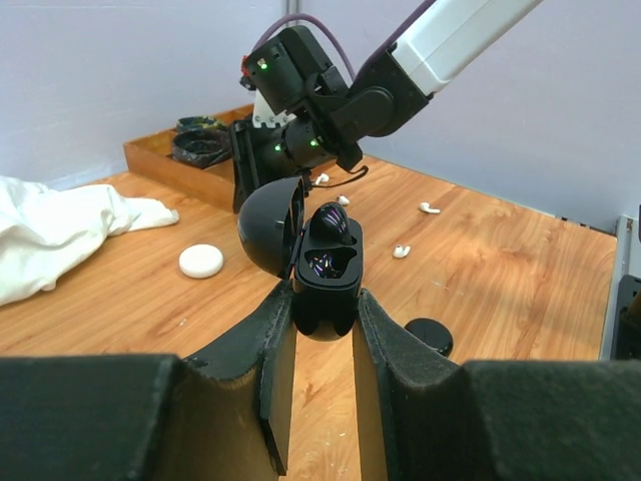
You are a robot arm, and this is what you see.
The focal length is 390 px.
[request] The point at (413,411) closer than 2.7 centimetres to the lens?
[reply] No
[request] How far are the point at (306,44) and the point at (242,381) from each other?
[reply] 35.9 centimetres
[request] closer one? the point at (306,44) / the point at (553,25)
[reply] The point at (306,44)
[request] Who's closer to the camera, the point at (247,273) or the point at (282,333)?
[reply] The point at (282,333)
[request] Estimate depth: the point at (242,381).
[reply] 6.0 centimetres
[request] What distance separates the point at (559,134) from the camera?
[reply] 66.6 centimetres
